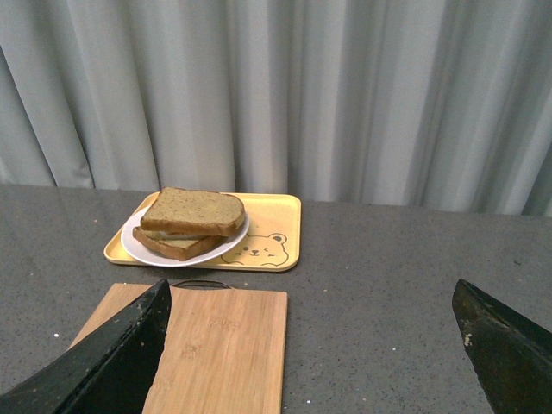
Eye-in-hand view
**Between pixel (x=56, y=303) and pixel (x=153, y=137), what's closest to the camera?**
pixel (x=56, y=303)

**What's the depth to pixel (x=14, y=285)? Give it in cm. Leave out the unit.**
49.9

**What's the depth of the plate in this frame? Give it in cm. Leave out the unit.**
52.6

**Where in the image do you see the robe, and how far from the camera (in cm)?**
Robe not visible

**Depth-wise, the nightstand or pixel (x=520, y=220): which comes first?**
Nightstand not visible

